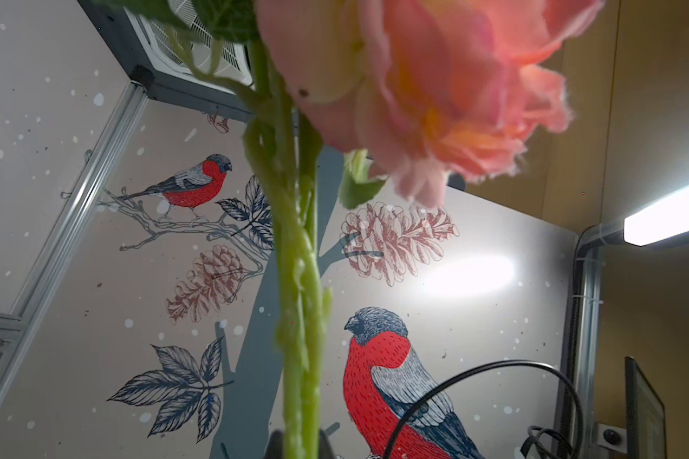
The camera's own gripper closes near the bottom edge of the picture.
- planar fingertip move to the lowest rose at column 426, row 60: 2.1 cm to the right, 8.5 cm up
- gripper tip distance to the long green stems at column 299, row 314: 4.1 cm
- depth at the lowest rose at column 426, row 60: 6.0 cm
